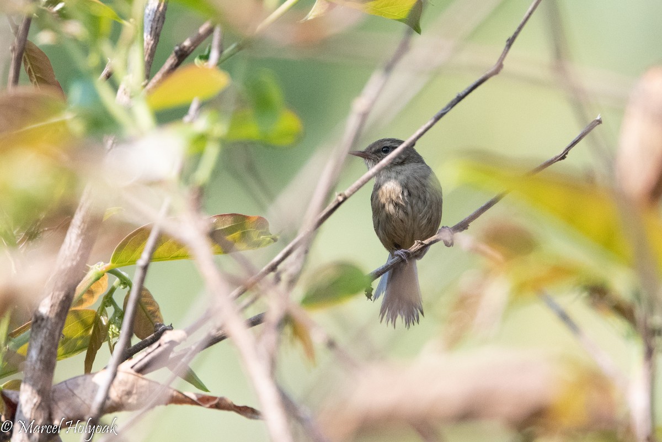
Longest side of the green leaf seen at (219,232) — how long?
Options: 15.7 cm | 8.2 cm | 58.5 cm | 30.3 cm
-> 8.2 cm
Report the depth value at the green leaf seen at (219,232).
Options: 27.5 cm | 14.8 cm | 95.7 cm | 51.3 cm
-> 51.3 cm
Give your best guess for how wide the blurred brown branch seen at (19,50) is.
-> 0.7 cm
Where along the depth axis is the blurred brown branch seen at (19,50), counting from the camera?
Options: 483.4 cm | 234.2 cm | 54.9 cm | 113.4 cm
-> 54.9 cm
